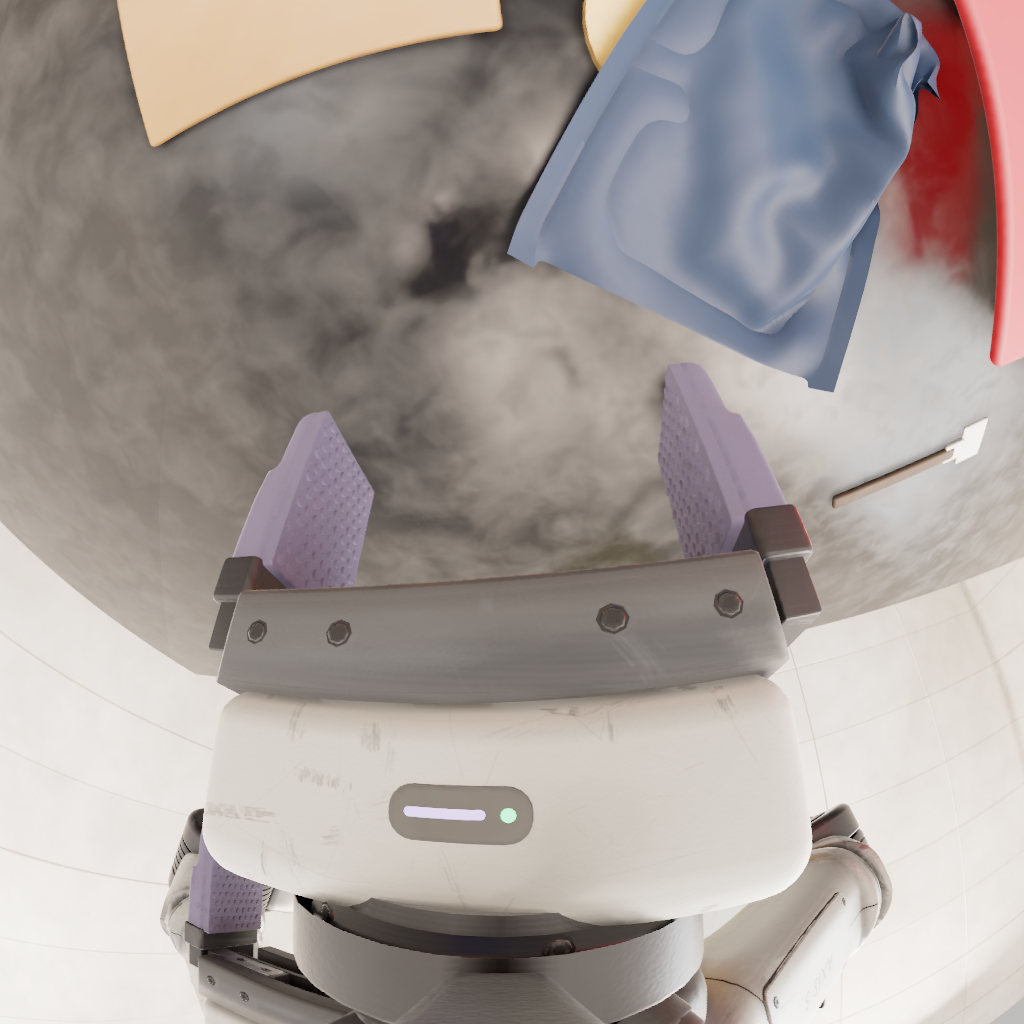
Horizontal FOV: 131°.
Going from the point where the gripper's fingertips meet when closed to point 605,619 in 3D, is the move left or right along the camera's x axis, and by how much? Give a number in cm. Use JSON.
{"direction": "right", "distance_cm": 1.7}

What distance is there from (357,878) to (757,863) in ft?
0.17

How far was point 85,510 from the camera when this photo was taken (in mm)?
318

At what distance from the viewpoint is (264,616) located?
0.07m

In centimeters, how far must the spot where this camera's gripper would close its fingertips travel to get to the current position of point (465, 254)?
11.5

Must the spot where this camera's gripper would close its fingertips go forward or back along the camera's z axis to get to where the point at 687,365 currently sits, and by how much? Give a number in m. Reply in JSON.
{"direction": "back", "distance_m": 0.023}

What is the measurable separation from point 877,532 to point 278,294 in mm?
547

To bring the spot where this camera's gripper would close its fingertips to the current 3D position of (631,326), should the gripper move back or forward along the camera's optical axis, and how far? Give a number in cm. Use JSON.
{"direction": "forward", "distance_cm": 8.6}

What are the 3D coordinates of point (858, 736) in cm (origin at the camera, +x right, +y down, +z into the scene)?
(131.6, 85.2, 119.4)

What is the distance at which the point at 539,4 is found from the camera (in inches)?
3.71

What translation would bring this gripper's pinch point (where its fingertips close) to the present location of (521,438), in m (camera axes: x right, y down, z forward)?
(0.009, -0.022, 0.146)

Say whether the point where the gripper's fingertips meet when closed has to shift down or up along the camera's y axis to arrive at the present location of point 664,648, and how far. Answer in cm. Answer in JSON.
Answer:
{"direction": "down", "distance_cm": 4.2}

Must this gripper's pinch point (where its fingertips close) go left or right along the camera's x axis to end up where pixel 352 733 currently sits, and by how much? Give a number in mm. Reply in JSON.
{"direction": "left", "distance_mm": 20}

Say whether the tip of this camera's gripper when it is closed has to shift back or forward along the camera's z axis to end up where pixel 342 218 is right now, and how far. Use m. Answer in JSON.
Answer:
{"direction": "forward", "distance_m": 0.038}

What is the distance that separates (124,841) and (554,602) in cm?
180.7

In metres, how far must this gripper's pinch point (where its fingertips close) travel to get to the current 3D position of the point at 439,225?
0.12

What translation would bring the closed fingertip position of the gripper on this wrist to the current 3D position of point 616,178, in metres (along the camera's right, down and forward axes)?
(0.047, -0.118, 0.020)

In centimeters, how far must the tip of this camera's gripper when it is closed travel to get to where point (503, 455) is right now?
15.7

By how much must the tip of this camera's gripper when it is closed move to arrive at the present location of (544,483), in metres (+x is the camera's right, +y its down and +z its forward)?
(0.025, 0.004, 0.176)

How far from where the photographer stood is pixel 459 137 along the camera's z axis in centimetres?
14.3
